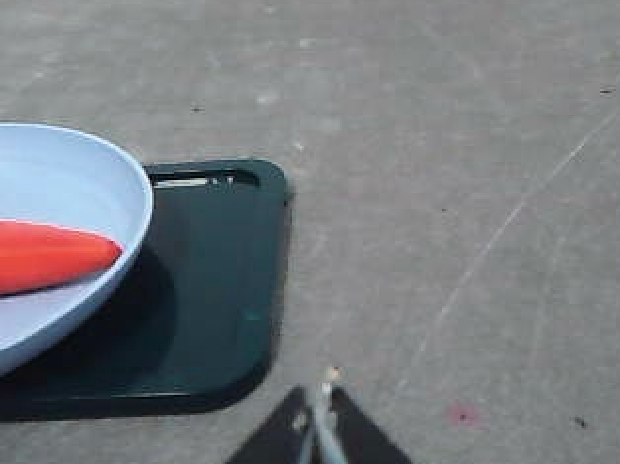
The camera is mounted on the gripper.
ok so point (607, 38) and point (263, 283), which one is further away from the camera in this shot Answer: point (607, 38)
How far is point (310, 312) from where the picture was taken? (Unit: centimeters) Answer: 34.0
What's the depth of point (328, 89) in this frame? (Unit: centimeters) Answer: 50.9
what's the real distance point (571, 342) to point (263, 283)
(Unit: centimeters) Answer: 11.7
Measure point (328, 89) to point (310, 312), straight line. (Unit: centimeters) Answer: 20.4
